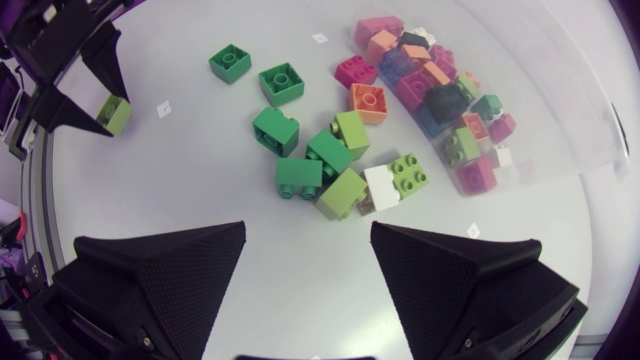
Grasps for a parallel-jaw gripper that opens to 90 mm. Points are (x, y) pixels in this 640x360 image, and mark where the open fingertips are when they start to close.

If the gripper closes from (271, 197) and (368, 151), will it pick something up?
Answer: Yes

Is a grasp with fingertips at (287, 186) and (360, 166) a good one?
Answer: No

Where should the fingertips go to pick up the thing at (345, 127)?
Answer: [[319, 124], [352, 224]]

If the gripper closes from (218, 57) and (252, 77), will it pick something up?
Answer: Yes

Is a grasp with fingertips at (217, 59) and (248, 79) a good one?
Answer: Yes

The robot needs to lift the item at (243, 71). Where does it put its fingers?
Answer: [[199, 76], [266, 67]]

